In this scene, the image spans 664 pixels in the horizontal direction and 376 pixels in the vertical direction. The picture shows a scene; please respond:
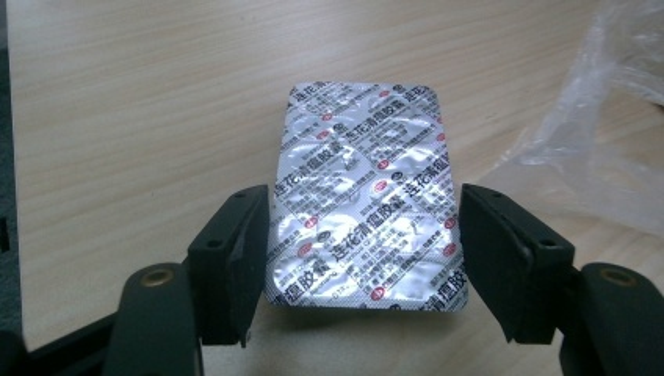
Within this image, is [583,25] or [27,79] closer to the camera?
[27,79]

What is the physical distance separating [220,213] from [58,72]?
15.0 centimetres

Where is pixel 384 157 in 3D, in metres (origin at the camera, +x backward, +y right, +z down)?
(-0.108, 0.017, -0.010)

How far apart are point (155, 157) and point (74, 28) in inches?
4.24

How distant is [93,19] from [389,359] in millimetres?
227

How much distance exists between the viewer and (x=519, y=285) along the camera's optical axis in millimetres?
71

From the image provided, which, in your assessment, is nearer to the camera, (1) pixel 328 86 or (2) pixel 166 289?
(2) pixel 166 289

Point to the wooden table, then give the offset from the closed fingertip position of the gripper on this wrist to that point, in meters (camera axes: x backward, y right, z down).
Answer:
(141, 118), offset (-0.039, -0.095, -0.039)

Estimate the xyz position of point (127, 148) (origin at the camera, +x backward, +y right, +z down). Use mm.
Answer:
(-144, -87, -17)

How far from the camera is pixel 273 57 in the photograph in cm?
17.6

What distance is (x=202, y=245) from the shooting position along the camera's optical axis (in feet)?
0.226

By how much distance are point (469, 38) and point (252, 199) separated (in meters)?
0.165

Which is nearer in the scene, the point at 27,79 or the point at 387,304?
the point at 387,304

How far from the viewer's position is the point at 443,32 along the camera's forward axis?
0.627 feet

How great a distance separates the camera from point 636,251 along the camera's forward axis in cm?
12.6

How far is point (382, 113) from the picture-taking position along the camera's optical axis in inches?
4.83

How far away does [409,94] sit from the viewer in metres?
0.130

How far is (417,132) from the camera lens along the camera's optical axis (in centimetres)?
11.6
